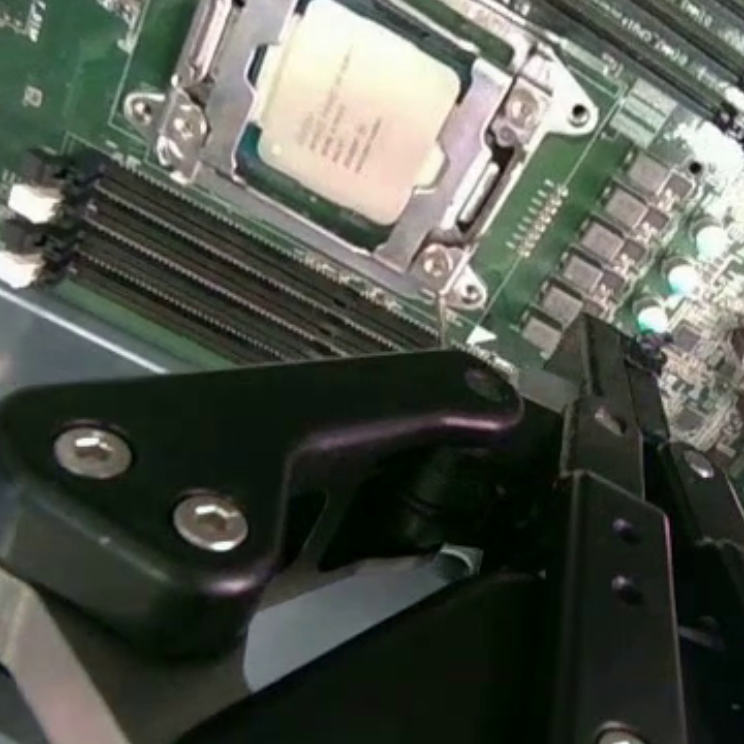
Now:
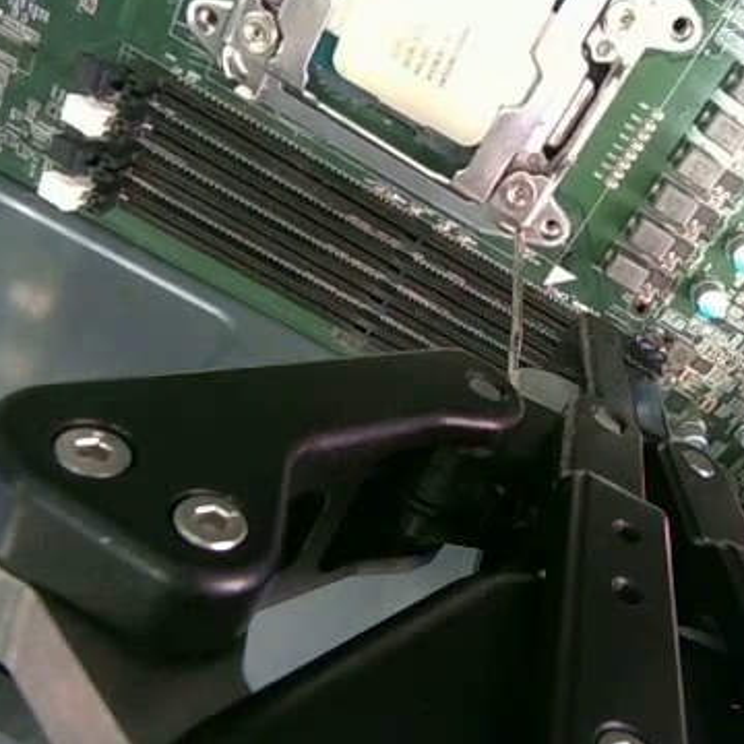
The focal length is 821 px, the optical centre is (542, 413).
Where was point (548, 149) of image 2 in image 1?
[461, 224]
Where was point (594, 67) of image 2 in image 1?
[498, 151]
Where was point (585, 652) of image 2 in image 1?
on the gripper
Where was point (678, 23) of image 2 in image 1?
[576, 110]
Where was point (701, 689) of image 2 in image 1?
on the gripper
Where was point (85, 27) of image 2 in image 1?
[31, 118]
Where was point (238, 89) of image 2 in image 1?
[174, 174]
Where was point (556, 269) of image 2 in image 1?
[478, 329]
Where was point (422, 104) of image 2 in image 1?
[341, 187]
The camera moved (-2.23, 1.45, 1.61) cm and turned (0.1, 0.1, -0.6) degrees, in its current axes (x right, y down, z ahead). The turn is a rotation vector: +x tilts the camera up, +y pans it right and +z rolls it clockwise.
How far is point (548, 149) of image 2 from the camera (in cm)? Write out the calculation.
In image 1: (461, 224)
Lens distortion: small
Corrected for the turn = (461, 224) rotated by (-0.1, -0.1, 0.6) degrees = (462, 225)
Disparity in x = 462 - 548 = -86 px
Pixels from centre = 462 - 542 = -80 px
Depth = (focal length * move right - pixels from centre * move ahead) / disparity = (821 * (-2.23) - (-80) * 1.61) / (-86) = (-1830.83 - (-128.8)) / (-86) = -1702.03 / (-86) = 19.8 cm
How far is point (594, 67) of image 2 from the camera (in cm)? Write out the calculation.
In image 1: (498, 151)
Lens distortion: small
Corrected for the turn = (498, 151) rotated by (-0.1, -0.1, 0.6) degrees = (499, 152)
Disparity in x = 499 - 594 = -95 px
Pixels from centre = 499 - 542 = -43 px
Depth = (focal length * move right - pixels from centre * move ahead) / disparity = (821 * (-2.23) - (-43) * 1.61) / (-95) = (-1830.83 - (-69.23)) / (-95) = -1761.6 / (-95) = 18.5 cm
